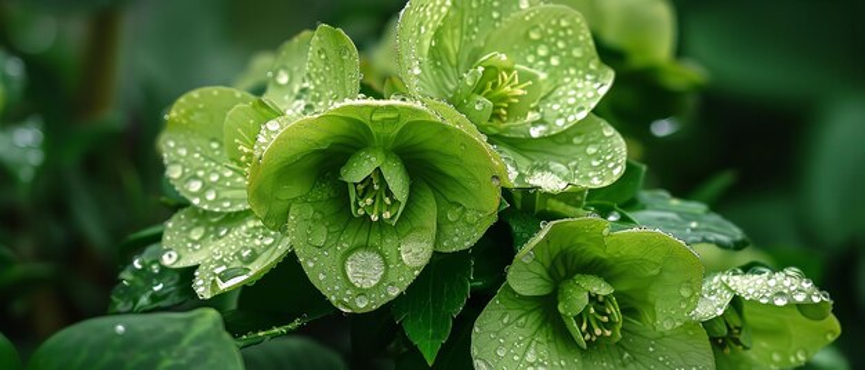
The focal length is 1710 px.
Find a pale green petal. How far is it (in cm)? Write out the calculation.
Pixel: (359, 246)
Opposite edges: (286, 232), (431, 254)
Apparent size = sqrt((431 - 286)**2 + (254 - 232)**2) = 147 px
Actual size ~ 3.0 cm
Depth = focal length * actual size / apparent size = 1710 * 3.0 / 147 = 34.9 cm
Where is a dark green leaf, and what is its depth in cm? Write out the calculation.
Pixel: (686, 220)
Opposite edges: (629, 207), (749, 242)
Apparent size = sqrt((749 - 629)**2 + (242 - 207)**2) = 125 px
Actual size ~ 2.8 cm
Depth = focal length * actual size / apparent size = 1710 * 2.8 / 125 = 38.3 cm
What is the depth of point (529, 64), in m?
0.389
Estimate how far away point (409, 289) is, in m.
0.352
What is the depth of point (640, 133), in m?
0.477
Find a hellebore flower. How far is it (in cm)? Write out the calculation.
Pixel: (228, 158)
Opposite edges: (184, 265), (322, 25)
Apparent size = sqrt((322 - 184)**2 + (265 - 25)**2) = 277 px
Actual size ~ 6.1 cm
Depth = focal length * actual size / apparent size = 1710 * 6.1 / 277 = 37.7 cm
